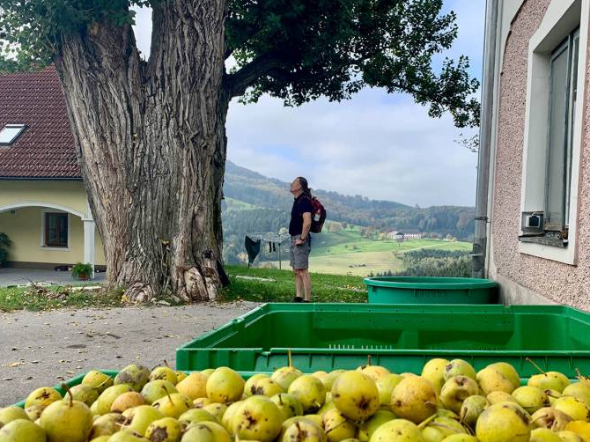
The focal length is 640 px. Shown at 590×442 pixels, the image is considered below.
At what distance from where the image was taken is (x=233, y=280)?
50.1 feet

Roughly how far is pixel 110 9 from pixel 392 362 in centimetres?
1034

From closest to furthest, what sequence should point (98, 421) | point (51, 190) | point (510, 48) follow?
point (98, 421) → point (510, 48) → point (51, 190)

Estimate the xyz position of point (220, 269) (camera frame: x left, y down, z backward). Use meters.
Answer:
(1.53, 1.01, -13.20)

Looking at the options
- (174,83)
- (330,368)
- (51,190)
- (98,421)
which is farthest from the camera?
(51,190)

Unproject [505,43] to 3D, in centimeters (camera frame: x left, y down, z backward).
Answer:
(-263, -222, -806)

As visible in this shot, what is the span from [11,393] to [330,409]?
5033mm

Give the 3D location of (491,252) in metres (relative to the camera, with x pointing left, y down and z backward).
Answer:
(-2.59, 0.41, -8.40)

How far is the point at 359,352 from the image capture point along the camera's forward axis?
251 centimetres

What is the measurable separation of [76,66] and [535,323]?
34.2ft

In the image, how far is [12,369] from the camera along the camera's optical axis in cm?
690

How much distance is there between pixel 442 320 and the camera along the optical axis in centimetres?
372

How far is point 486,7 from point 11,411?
869 centimetres

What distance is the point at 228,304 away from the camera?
12.1 m

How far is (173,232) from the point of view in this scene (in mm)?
12266

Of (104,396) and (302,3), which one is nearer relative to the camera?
(104,396)

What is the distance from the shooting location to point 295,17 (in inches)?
549

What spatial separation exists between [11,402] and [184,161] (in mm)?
7145

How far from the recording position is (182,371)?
250 cm

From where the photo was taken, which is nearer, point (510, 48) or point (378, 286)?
point (378, 286)

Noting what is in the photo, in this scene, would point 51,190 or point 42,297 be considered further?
point 51,190

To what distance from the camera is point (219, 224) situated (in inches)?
534

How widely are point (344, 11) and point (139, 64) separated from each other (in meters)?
4.70
